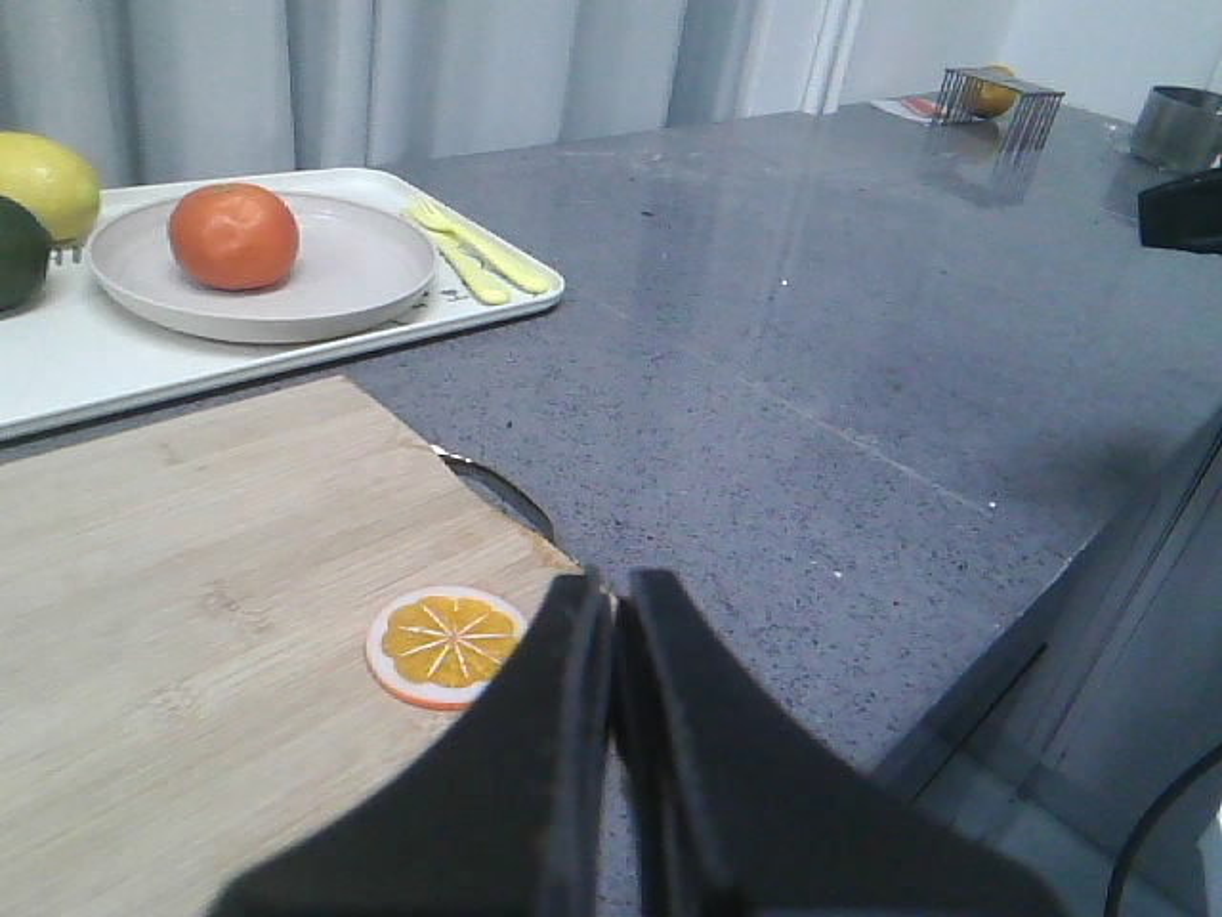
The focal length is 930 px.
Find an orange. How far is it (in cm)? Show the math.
Pixel: (235, 237)
Edge pixels: (233, 184), (233, 289)
Span in pixels = 289 − 184 = 105 px
Physical span ≈ 6.0 cm
Depth = focal length × physical span / span in pixels = 930 × 6.0 / 105 = 53.1 cm
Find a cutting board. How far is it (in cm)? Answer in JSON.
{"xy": [201, 564], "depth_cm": 35.3}
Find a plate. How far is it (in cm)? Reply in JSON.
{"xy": [367, 262], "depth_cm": 63.5}
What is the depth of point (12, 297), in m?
0.50
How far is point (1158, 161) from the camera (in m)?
1.26
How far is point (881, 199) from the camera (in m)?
0.95
